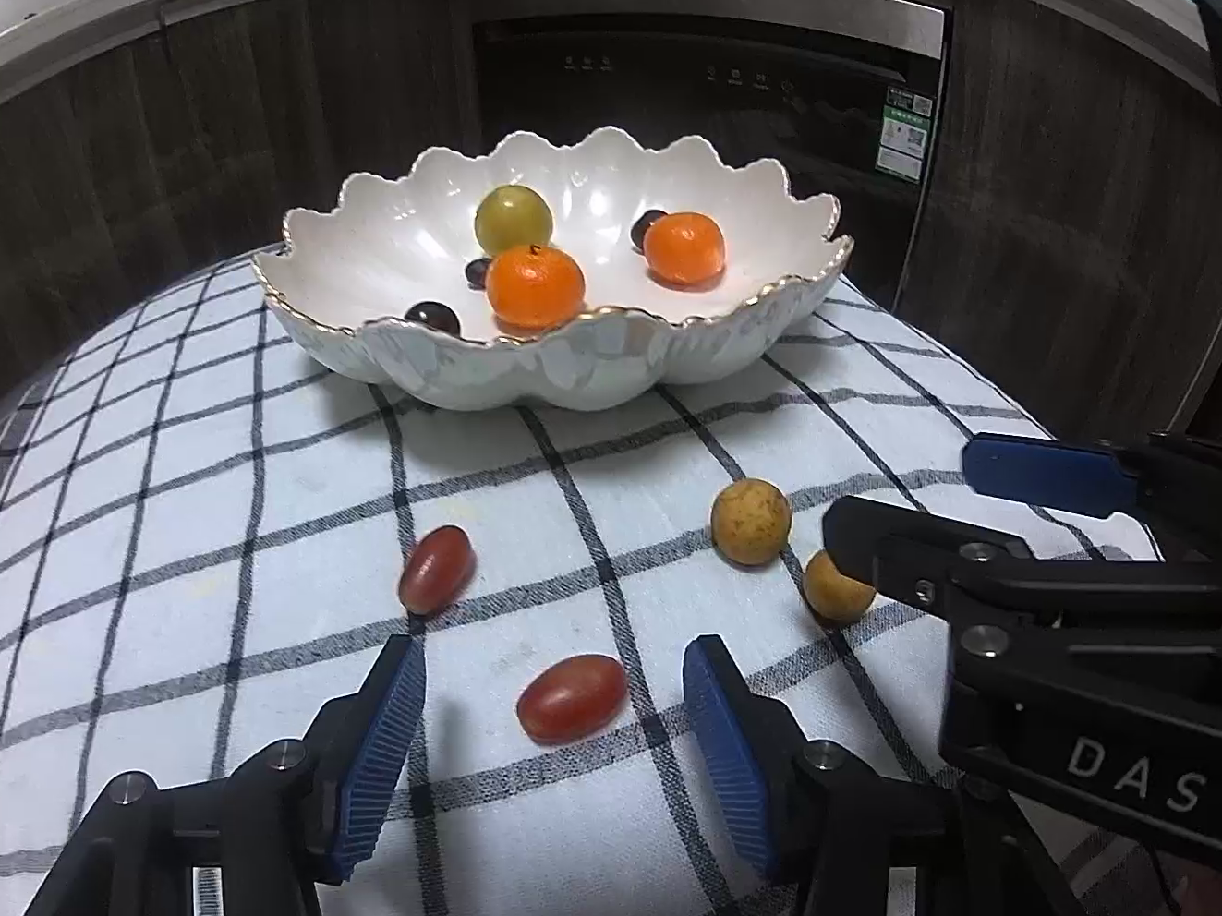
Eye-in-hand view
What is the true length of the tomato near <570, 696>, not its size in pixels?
1.2 inches.
